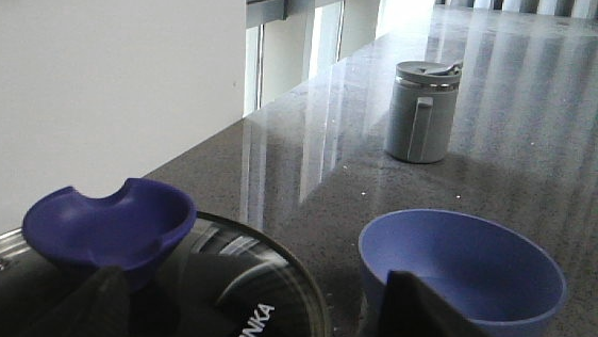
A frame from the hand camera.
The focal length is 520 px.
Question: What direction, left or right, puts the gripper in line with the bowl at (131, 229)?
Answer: That's left.

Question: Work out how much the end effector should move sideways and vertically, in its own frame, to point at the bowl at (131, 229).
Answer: Shift 1.8 in left and 1.0 in down.

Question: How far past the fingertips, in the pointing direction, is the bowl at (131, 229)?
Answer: Approximately 3.2 in.

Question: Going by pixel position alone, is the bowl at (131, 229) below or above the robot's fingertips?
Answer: In the photo, the bowl at (131, 229) is above the robot's fingertips.

